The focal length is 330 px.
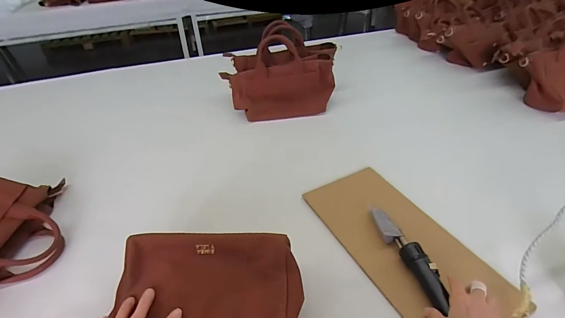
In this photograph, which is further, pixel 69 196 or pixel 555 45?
pixel 555 45

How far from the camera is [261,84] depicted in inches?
38.42

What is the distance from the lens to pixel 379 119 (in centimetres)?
104.9

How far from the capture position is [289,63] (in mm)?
991

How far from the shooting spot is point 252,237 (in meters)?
0.48

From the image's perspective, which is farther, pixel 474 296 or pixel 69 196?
pixel 69 196

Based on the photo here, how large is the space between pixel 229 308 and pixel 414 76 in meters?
1.06

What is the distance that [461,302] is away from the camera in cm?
43.3

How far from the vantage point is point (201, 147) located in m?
0.95

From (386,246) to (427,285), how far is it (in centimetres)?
9.7

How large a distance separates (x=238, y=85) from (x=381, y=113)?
465 millimetres

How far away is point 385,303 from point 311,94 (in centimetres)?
64.2

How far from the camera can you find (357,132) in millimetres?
1044

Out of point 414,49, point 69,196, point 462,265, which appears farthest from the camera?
point 414,49

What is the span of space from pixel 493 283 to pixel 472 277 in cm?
4.3

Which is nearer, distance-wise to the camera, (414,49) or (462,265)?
(462,265)

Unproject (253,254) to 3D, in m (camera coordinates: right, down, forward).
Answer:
(-0.041, 0.137, 0.472)

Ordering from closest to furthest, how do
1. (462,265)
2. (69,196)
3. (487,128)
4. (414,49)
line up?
(462,265)
(69,196)
(487,128)
(414,49)

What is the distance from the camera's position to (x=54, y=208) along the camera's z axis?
72.1 cm

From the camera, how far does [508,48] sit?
102.6 centimetres

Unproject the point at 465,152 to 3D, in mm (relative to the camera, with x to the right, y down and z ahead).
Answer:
(474, -16, 849)

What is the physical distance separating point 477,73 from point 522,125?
0.50 m

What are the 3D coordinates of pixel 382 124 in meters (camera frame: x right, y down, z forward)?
(0.315, -0.110, 1.035)
